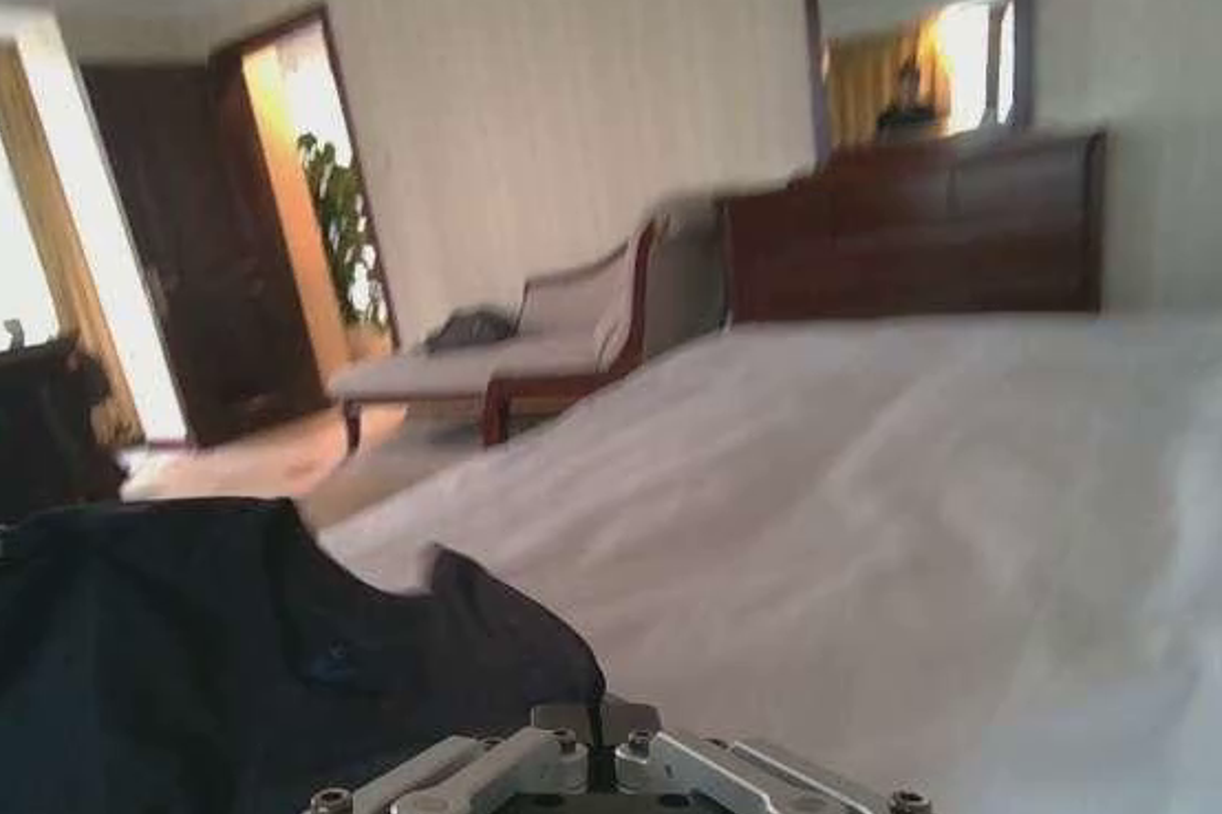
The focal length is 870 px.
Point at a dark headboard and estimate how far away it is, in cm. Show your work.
Position in the image: (971, 221)
Opposite edges: (727, 233), (1100, 221)
Apparent span = √((1100 − 727)² + (233 − 221)²) = 373 px
Actual span ≈ 109.5 cm
Depth = focal length × actual span ÷ apparent span = 870 × 109.5 ÷ 373 = 255.4 cm
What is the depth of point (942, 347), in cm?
116.3
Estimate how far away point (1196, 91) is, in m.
2.51
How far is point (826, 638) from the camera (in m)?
0.52
